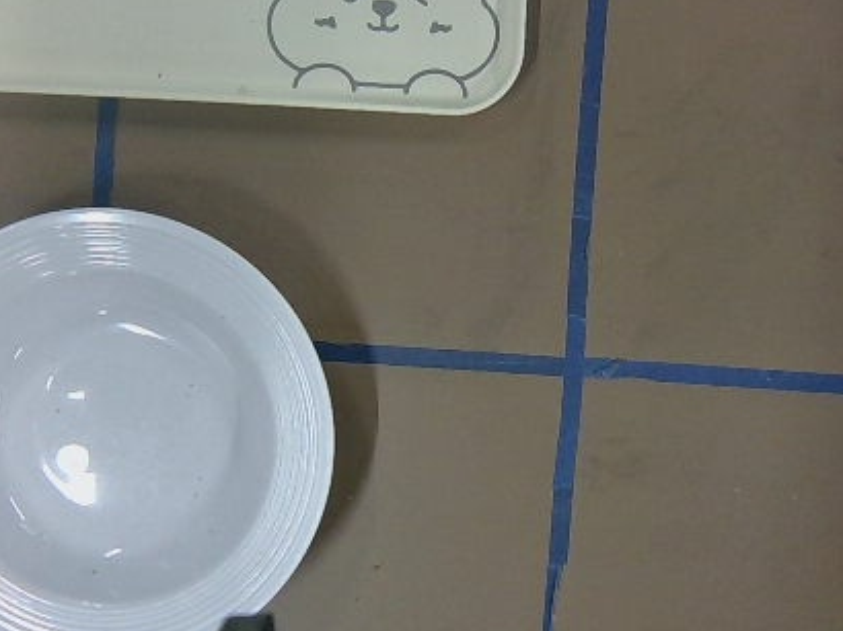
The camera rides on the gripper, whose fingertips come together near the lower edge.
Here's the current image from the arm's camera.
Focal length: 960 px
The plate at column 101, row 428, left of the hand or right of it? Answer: left
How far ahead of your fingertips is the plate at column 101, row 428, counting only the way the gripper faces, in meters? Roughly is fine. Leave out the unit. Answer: 0.32
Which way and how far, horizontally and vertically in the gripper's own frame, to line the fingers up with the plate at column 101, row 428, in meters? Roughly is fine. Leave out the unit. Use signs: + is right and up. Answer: (-0.21, -0.05)
